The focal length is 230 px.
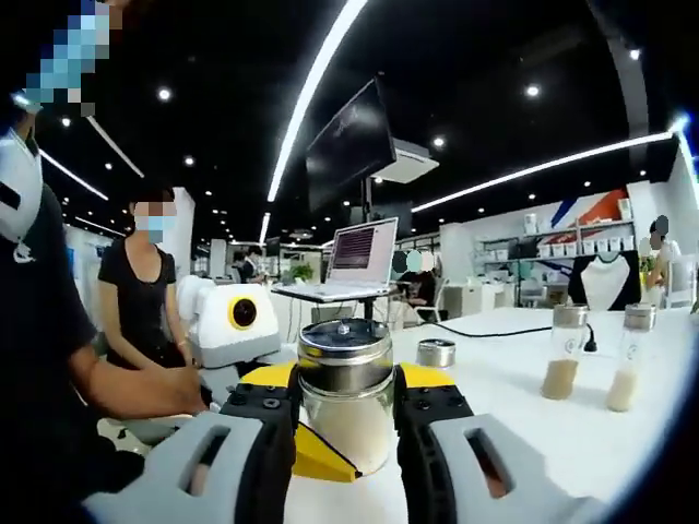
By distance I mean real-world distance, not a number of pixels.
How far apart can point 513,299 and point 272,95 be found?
4.647m

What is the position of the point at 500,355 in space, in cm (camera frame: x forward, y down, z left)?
(35.9, 18.7, -30.7)

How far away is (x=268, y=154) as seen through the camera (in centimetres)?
341.4

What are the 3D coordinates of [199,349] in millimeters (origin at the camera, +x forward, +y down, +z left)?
(131, 62, 104)

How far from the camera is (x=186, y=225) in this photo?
3999 millimetres

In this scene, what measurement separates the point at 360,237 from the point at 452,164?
3611 millimetres

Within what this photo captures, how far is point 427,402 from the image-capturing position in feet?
0.217

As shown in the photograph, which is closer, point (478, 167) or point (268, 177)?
point (478, 167)

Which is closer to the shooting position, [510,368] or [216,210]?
[510,368]

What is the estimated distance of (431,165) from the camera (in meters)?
2.929

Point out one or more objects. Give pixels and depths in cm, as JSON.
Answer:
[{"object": "small round tin", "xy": [436, 353], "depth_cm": 20.9}, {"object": "laptop", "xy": [358, 257], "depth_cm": 84.2}]

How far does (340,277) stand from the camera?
2.939 feet

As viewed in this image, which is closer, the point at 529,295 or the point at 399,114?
the point at 399,114

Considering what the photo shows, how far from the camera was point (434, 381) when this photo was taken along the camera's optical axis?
80 mm

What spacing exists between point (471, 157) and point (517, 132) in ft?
3.387

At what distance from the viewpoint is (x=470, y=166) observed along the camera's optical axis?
3.478 metres

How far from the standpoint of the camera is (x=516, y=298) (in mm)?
3118

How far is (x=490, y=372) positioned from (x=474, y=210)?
18.404 feet
